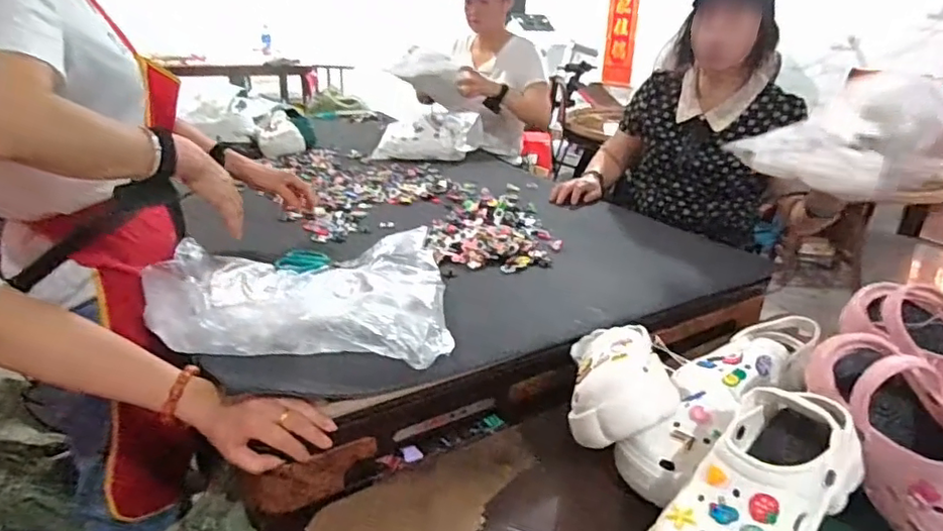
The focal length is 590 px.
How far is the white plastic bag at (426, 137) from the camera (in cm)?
182.8
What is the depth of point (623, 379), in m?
0.678
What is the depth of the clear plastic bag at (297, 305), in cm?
85.7
